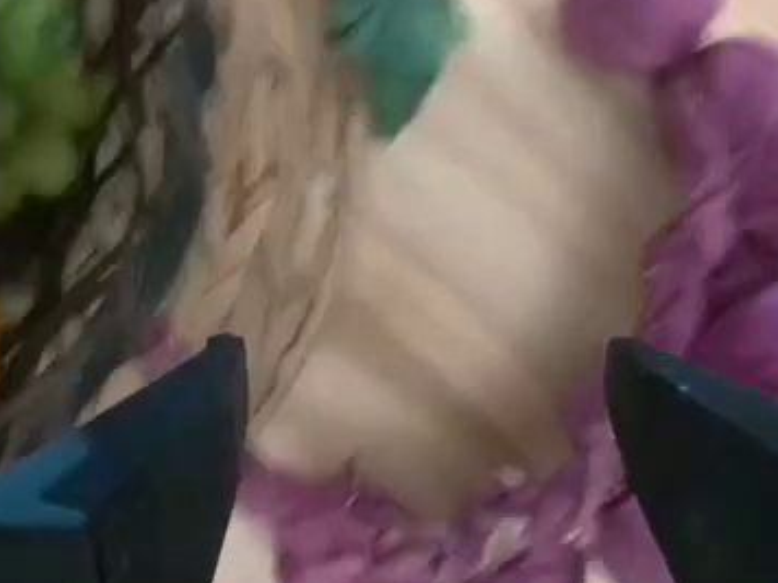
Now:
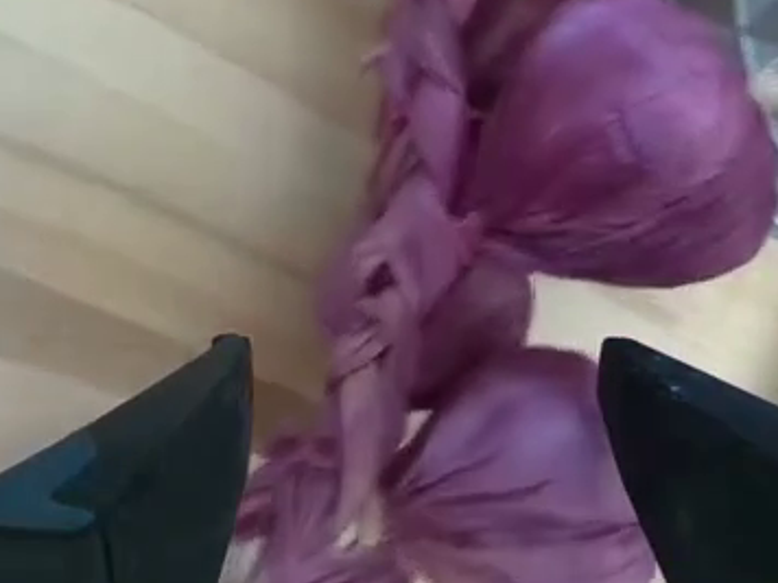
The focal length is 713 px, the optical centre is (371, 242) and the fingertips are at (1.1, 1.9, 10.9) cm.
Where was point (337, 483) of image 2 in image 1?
[579, 502]
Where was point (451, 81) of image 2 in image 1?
[705, 302]
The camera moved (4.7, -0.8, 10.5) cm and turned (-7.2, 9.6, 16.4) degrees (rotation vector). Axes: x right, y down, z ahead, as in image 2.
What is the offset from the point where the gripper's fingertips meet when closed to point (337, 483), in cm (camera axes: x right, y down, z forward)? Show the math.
In image 1: (579, 502)
Lens distortion: small
Corrected for the turn = (579, 502) rotated by (7.2, -9.6, -16.4) degrees = (499, 350)
Disparity in x = 499 − 337 = 162 px
Pixels from centre = 499 − 371 = 128 px
Depth = (focal length × move right − pixels from centre × move ahead) ÷ disparity = (713 × 4.7 − 128 × 10.5) ÷ 162 = (3351.1 − 1344) ÷ 162 = 2007.1 ÷ 162 = 12.4 cm
Right of the camera = (x − centre x) × depth ÷ focal length = (337 − 371) × 12.4 ÷ 713 = -0.6 cm
Down from the camera = (y − centre y) × depth ÷ focal length = (483 − 242) × 12.4 ÷ 713 = 4.2 cm
From the fingertips = (right, down, depth) − fingertips = (-0.6, 4.2, 12.4) − (1.1, 1.9, 10.9) = (-1.7, 2.3, 1.5) cm
Between the fingers? no
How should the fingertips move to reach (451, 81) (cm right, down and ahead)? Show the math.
In image 1: (705, 302)
Lens distortion: small
Corrected for the turn = (705, 302) rotated by (7.2, -9.6, -16.4) degrees = (562, 137)
Disparity in x = 562 − 451 = 111 px
Pixels from centre = 562 − 371 = 191 px
Depth = (focal length × move right − pixels from centre × move ahead) ÷ disparity = (713 × 4.7 − 191 × 10.5) ÷ 111 = (3351.1 − 2005.5) ÷ 111 = 1345.6 ÷ 111 = 12.1 cm
Right of the camera = (x − centre x) × depth ÷ focal length = (451 − 371) × 12.1 ÷ 713 = 1.4 cm
Down from the camera = (y − centre y) × depth ÷ focal length = (81 − 242) × 12.1 ÷ 713 = -2.7 cm
From the fingertips = (right, down, depth) − fingertips = (1.4, -2.7, 12.1) − (1.1, 1.9, 10.9) = (0.3, -4.6, 1.2) cm
Between the fingers? no
